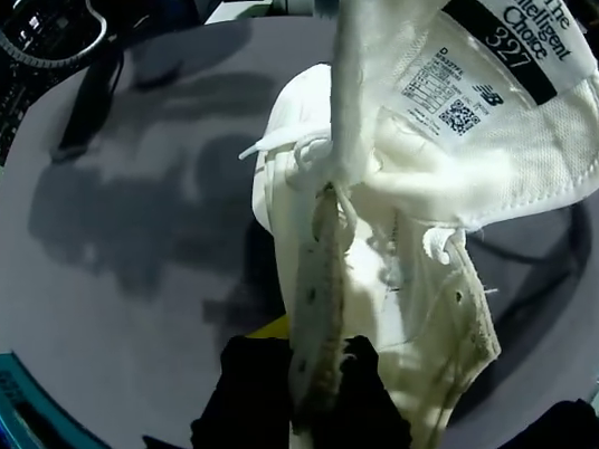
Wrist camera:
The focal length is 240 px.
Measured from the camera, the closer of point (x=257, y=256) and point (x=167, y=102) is point (x=257, y=256).
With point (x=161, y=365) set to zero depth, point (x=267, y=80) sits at 5.5 centimetres.
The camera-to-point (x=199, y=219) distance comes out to 17.6 centimetres.
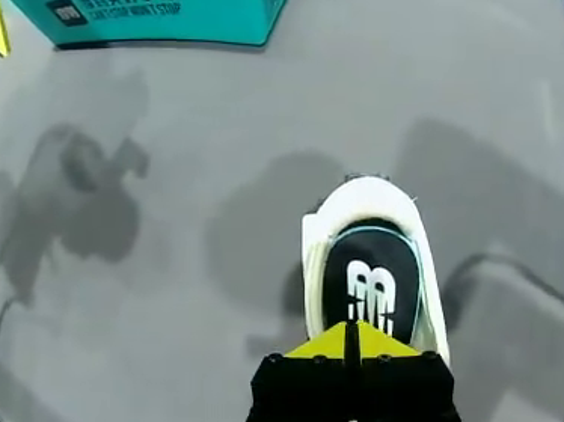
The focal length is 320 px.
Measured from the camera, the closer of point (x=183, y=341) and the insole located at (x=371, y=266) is the insole located at (x=371, y=266).
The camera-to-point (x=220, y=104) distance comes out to 29.6 centimetres.
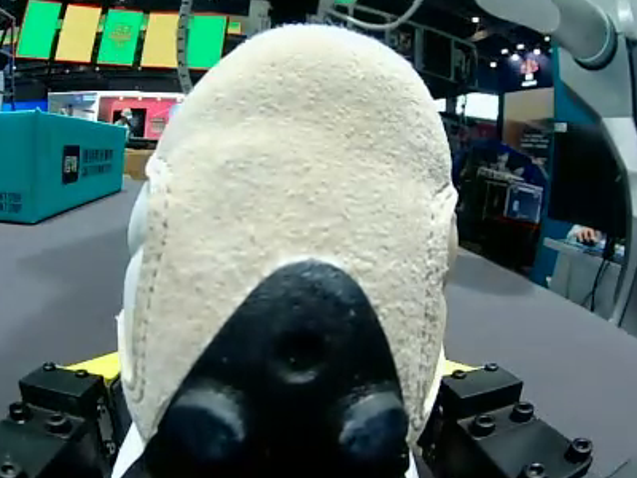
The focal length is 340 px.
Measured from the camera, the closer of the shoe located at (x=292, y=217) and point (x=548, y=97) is the shoe located at (x=292, y=217).
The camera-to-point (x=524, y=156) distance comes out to 387.4 centimetres.
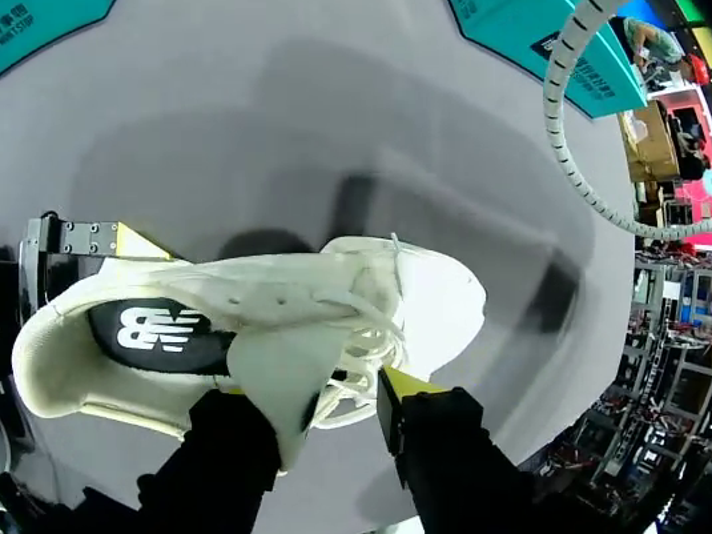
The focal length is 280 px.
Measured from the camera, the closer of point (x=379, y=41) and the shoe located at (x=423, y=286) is the shoe located at (x=423, y=286).
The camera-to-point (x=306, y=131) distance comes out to 19.0 centimetres.
